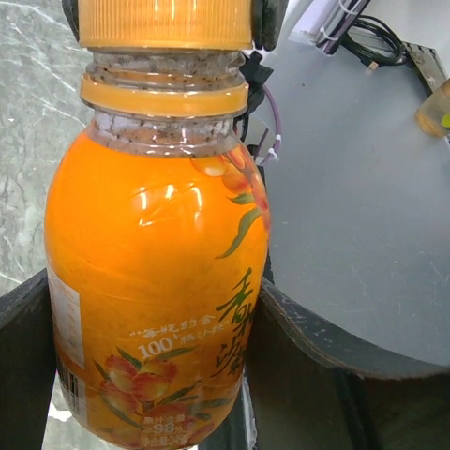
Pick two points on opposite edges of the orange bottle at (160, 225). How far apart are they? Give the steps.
True span ≈ 5.8 cm
Opposite edges: (45, 225), (269, 225)
Span in the image = 269 − 45 = 224 px
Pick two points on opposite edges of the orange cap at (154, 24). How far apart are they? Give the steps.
True span ≈ 3.7 cm
Opposite edges: (80, 24), (250, 24)
Span in the image = 250 − 80 = 170 px
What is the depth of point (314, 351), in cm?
7.4
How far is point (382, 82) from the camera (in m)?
0.757
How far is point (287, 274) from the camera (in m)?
0.504
